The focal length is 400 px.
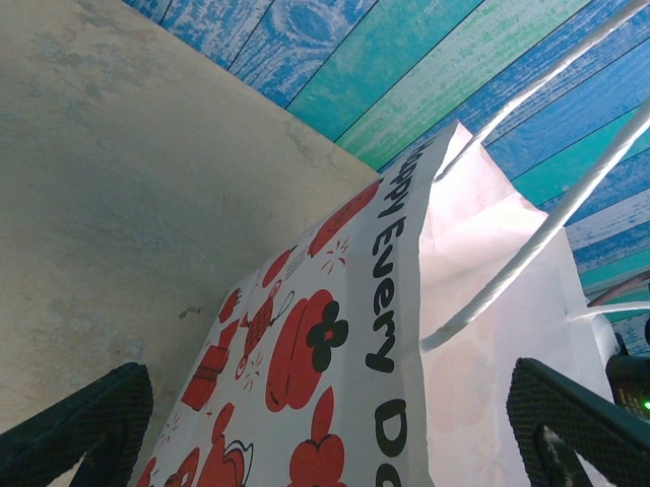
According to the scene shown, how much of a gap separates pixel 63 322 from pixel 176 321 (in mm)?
82

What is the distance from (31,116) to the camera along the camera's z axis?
332 mm

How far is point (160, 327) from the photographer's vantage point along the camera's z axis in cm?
32.7

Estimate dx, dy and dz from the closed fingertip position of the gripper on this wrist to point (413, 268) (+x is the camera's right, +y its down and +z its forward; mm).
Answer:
(30, -25, 42)

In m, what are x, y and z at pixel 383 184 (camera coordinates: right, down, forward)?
(0.030, -0.031, 0.208)

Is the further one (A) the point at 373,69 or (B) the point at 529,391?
(A) the point at 373,69

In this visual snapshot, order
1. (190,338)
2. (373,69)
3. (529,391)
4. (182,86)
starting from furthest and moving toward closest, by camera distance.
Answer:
1. (373,69)
2. (182,86)
3. (190,338)
4. (529,391)

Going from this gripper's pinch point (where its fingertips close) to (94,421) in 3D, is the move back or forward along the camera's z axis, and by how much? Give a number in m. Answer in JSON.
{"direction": "back", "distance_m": 0.021}

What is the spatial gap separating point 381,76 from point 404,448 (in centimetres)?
52.6

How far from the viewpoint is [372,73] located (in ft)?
1.76

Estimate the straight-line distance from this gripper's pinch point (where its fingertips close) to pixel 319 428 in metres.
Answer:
0.05

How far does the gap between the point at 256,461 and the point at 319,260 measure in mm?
99

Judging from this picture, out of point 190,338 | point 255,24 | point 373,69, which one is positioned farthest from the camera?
point 373,69

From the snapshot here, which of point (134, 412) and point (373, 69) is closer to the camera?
point (134, 412)

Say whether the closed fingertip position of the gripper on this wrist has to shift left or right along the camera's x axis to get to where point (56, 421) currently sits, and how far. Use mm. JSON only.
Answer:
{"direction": "left", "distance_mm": 46}

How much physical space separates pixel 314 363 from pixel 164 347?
20.9cm

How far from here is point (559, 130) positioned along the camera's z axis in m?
0.60

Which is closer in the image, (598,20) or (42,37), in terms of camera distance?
(42,37)

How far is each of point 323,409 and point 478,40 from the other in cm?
51.6

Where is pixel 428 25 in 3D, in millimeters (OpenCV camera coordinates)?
(125, -270, 486)

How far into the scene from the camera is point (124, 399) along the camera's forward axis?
0.276 feet

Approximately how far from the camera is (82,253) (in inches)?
12.30

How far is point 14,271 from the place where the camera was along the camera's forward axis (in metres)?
0.28

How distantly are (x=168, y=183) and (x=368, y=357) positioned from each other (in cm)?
32.5

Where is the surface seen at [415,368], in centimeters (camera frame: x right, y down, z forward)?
(2.5, 3.5, 11.1)

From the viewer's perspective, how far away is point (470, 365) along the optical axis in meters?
0.24

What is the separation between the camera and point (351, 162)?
61.9 cm
